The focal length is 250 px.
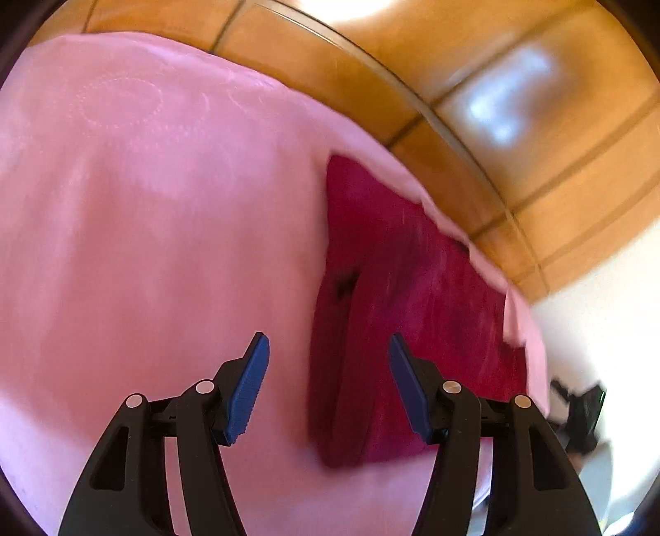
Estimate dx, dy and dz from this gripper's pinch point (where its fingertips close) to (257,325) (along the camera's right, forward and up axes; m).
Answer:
(-0.041, 0.012, 0.007)

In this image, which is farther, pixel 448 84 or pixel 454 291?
pixel 448 84

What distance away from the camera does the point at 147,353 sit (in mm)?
95

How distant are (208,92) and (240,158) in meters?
0.126

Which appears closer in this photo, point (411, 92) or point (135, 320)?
point (135, 320)

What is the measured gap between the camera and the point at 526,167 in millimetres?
457

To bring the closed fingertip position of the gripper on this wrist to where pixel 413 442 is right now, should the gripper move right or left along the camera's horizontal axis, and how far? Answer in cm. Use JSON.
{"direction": "right", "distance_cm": 6.0}

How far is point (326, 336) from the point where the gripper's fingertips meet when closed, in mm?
31

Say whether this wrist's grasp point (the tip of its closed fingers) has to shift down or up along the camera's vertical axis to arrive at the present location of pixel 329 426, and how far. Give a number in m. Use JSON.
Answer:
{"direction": "down", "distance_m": 0.056}

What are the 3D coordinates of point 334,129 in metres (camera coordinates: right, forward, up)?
(0.010, 0.354, 0.231)

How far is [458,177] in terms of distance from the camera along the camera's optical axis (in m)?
0.517

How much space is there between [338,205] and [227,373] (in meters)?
0.183

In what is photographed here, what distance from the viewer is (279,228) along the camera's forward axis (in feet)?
0.618

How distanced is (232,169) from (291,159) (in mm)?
78

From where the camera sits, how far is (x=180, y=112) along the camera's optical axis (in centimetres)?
17.3

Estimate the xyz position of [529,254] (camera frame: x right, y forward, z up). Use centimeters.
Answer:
(71.9, 70.1, 7.9)

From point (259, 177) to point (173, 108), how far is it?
0.121 metres

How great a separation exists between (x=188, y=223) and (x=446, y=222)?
52.1 cm

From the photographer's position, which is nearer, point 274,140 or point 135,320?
point 135,320

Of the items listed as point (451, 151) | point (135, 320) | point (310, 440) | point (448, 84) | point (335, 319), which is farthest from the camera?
point (451, 151)

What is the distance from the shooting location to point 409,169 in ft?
1.679

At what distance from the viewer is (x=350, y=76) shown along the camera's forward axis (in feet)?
1.147

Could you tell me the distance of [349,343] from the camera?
150mm

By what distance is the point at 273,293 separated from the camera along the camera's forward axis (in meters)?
0.159

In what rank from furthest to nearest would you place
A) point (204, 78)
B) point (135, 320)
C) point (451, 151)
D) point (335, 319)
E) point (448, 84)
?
point (451, 151) > point (448, 84) > point (204, 78) > point (335, 319) > point (135, 320)

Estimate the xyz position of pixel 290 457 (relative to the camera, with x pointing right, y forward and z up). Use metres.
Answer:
(-0.020, 0.111, -0.098)

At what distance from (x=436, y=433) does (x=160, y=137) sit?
0.249 metres
